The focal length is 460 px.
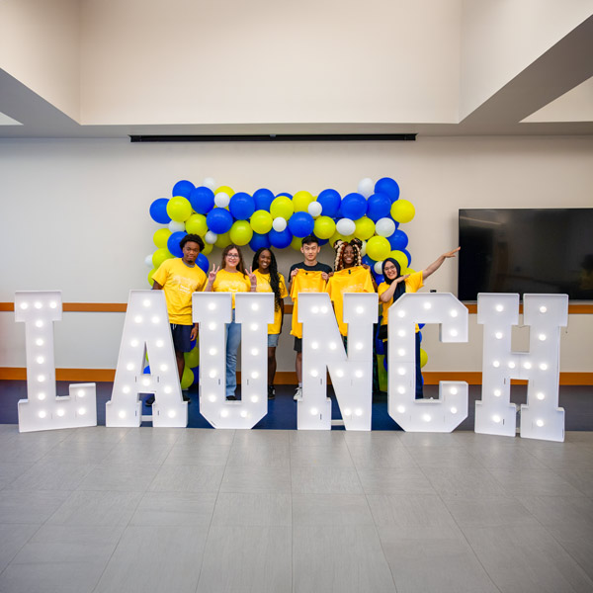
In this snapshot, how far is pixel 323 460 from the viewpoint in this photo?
2732 mm

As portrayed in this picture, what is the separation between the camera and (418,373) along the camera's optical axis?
396 centimetres

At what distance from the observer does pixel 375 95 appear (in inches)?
173

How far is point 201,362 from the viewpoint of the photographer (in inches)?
124

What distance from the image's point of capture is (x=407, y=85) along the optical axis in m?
4.42

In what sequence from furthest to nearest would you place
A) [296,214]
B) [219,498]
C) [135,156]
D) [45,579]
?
[135,156]
[296,214]
[219,498]
[45,579]

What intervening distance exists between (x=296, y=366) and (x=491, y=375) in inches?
79.7

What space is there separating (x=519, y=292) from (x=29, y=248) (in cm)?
523

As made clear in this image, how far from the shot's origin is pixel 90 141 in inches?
194

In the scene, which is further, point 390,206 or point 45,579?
point 390,206

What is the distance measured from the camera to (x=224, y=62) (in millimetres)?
4395

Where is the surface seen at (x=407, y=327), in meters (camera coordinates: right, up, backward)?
(0.76, -0.21, -3.15)

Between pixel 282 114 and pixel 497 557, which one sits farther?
pixel 282 114

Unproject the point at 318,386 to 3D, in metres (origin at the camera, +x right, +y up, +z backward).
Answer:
(0.15, -0.62, -3.18)

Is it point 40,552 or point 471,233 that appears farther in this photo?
point 471,233

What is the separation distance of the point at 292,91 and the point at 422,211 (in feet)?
5.96

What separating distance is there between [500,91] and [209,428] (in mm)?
3405

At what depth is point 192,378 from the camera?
4.44 m

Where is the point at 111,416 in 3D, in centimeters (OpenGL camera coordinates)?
(-129, -84, -323)

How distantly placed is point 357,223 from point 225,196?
4.03 ft

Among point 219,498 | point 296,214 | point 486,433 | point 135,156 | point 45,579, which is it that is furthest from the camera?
point 135,156

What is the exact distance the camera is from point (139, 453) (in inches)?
110

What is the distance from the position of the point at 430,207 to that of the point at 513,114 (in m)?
1.15
